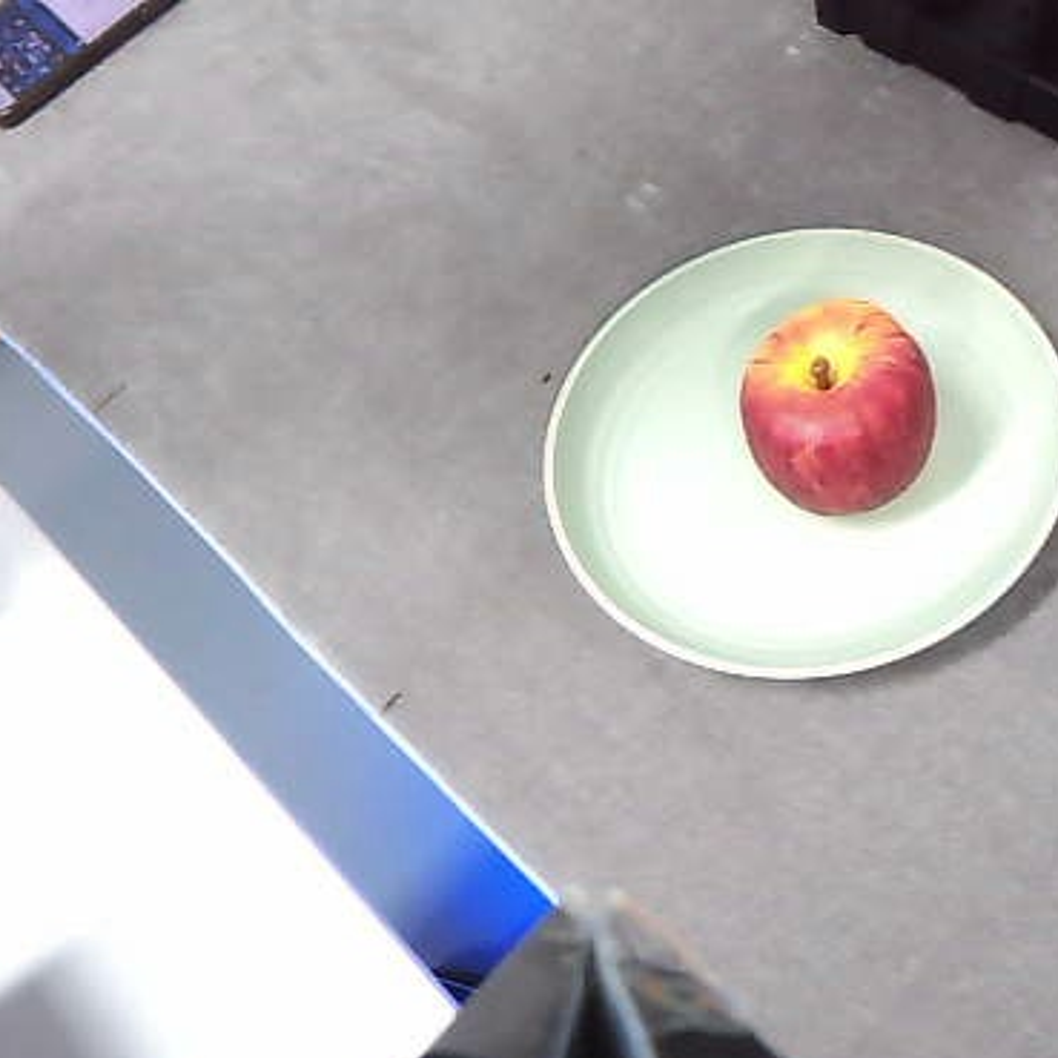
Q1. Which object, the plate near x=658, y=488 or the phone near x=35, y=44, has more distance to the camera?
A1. The phone, it's more distant.

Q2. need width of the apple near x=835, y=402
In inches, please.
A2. Something like 3.0 in.

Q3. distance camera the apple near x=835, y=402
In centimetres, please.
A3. Looks like 44.7 cm.

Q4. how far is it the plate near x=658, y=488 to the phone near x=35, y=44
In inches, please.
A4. About 17.7 in apart.

